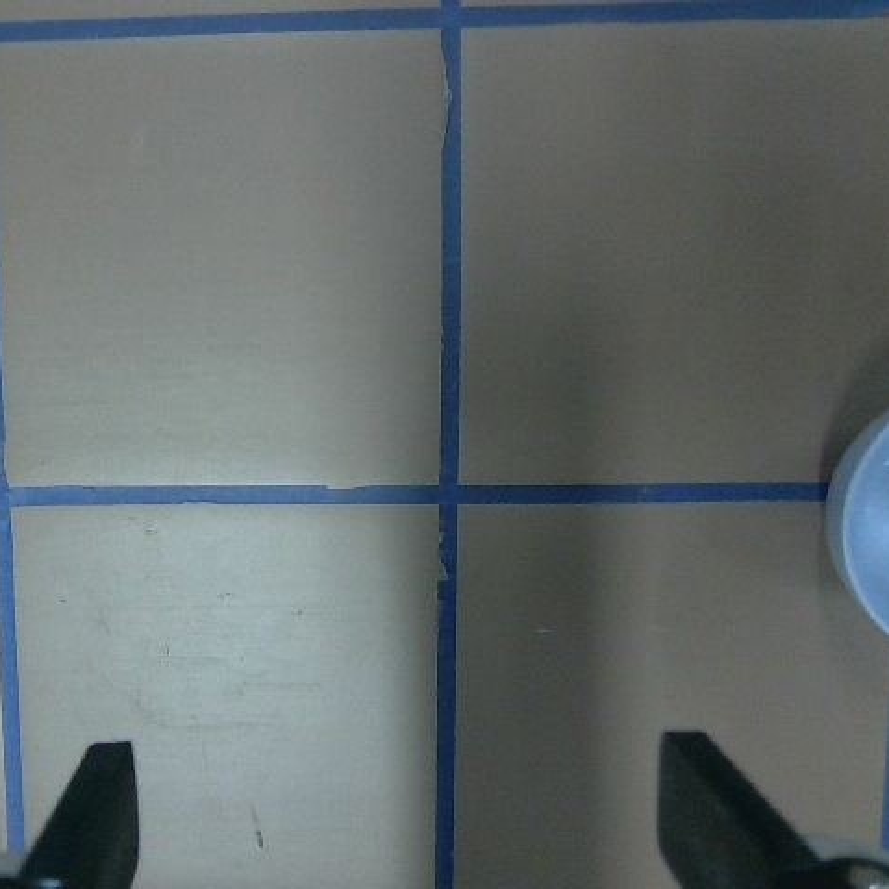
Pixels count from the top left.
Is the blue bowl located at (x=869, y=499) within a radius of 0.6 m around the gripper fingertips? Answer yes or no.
Yes.

